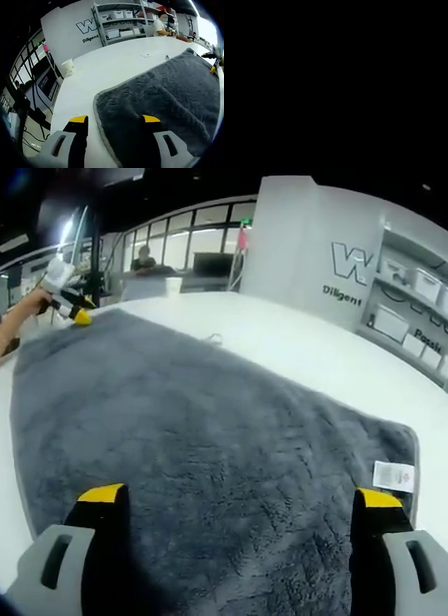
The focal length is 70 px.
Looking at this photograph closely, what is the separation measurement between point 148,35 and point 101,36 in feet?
4.765

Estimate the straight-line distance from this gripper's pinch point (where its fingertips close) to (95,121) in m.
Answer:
0.053

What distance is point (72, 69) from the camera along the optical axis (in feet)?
1.237

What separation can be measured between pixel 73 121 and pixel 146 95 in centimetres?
15.5

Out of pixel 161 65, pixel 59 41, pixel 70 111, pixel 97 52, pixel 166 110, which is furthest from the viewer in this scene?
pixel 59 41

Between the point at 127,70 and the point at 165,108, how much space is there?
0.608ft

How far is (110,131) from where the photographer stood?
0.388ft

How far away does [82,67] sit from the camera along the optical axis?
0.421m

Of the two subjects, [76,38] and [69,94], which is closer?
[69,94]

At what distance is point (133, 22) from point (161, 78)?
304.8 centimetres

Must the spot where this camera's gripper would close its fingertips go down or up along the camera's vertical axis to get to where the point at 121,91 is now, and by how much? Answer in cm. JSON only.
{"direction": "up", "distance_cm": 3.1}

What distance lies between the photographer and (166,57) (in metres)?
0.276

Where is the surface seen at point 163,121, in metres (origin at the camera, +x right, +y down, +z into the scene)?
(0.094, 0.071, 0.101)

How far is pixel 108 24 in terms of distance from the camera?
6.220 ft

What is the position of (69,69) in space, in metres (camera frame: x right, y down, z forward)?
(-0.247, -0.078, 0.364)

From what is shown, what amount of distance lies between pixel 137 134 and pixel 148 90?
0.351 ft

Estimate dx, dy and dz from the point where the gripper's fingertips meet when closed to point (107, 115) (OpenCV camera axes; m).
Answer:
(-0.010, 0.017, 0.023)

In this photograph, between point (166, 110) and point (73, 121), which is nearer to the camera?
point (73, 121)

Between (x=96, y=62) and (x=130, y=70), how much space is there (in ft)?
0.788

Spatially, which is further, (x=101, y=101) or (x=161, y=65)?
(x=161, y=65)

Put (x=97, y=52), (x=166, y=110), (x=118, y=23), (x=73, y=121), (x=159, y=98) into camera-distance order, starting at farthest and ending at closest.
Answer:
(x=118, y=23)
(x=97, y=52)
(x=159, y=98)
(x=166, y=110)
(x=73, y=121)

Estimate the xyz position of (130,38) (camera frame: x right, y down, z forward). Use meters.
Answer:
(0.627, -1.673, 2.321)

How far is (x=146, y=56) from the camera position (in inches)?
13.06

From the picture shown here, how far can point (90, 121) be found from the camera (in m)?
0.147

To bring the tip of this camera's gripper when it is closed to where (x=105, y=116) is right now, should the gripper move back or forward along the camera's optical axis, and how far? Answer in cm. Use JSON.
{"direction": "forward", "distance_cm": 2.3}

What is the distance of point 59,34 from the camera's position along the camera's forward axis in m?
1.416

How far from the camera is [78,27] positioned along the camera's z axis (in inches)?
63.93
